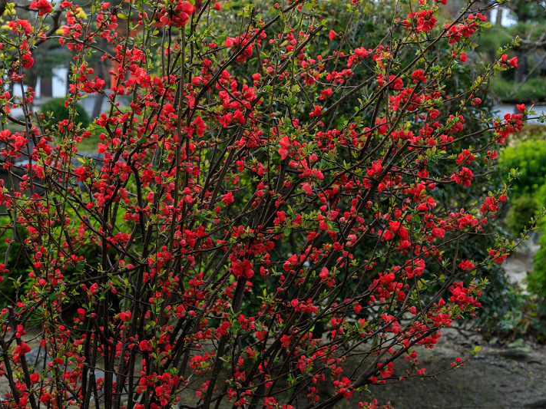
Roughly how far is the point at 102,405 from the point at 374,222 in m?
2.06

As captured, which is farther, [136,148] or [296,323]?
[296,323]

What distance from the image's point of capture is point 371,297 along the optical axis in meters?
2.21

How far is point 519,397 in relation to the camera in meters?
3.86

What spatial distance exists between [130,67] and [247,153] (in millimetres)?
558

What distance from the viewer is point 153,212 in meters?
2.02

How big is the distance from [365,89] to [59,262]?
7.60 feet

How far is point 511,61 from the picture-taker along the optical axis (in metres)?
2.02

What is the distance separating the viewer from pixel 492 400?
3771 mm

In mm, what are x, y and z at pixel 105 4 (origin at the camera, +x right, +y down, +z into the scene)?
(-608, -728, 2042)

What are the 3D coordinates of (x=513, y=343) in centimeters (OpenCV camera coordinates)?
(214, 124, 506)

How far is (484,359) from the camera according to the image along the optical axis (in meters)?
4.56

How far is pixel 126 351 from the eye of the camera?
86.5 inches

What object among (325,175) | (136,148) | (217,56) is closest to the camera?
(136,148)

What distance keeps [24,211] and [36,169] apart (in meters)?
0.28

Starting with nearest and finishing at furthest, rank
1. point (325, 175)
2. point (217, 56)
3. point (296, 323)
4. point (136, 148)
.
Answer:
point (136, 148)
point (296, 323)
point (325, 175)
point (217, 56)

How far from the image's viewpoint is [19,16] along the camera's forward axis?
42.4 feet

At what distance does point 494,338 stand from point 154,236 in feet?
12.6

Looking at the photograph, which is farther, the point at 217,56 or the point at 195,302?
the point at 217,56

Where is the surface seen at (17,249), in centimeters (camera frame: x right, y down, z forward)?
(-212, 37, 465)

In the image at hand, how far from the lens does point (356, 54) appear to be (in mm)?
2158

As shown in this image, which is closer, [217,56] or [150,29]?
[150,29]

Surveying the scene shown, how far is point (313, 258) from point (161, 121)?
745 millimetres
